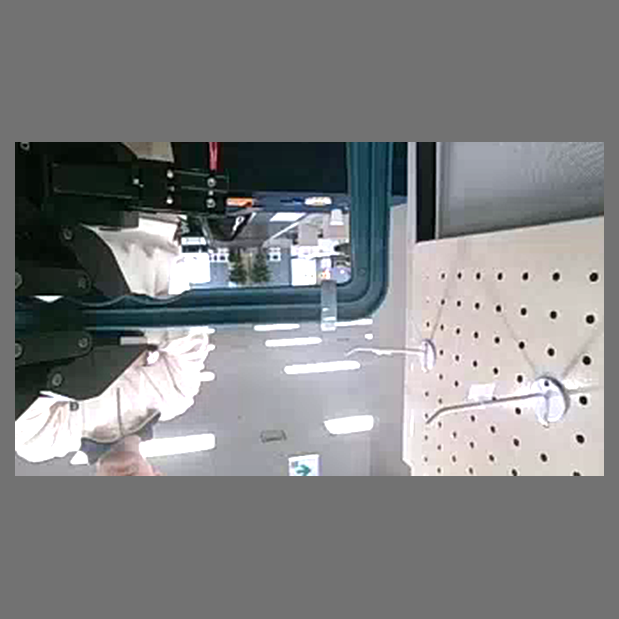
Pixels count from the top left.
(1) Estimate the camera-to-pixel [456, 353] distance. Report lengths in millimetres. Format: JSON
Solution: {"answer_mm": 411}
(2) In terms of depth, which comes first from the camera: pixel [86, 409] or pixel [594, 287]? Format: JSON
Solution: {"answer": "pixel [594, 287]"}
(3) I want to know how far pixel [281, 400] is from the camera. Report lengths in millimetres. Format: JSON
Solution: {"answer_mm": 3647}
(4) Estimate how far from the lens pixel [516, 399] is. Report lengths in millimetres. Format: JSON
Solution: {"answer_mm": 289}
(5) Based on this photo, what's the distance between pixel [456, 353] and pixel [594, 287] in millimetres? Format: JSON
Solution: {"answer_mm": 167}
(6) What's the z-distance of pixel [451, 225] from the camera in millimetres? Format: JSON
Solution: {"answer_mm": 459}
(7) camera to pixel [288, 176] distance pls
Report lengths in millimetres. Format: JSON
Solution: {"answer_mm": 1562}
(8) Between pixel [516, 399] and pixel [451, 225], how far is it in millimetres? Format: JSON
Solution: {"answer_mm": 238}
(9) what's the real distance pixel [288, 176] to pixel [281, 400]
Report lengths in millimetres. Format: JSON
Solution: {"answer_mm": 2529}
